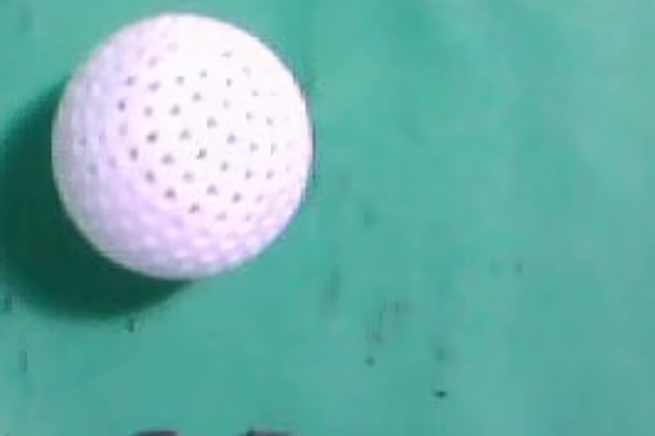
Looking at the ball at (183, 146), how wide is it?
4.0cm
